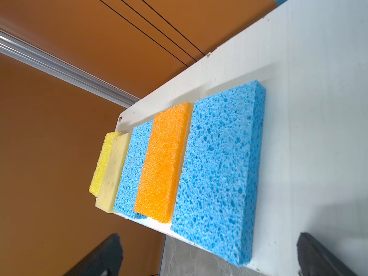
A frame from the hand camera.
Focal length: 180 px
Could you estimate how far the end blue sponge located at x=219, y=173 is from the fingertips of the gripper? 2.0 inches.
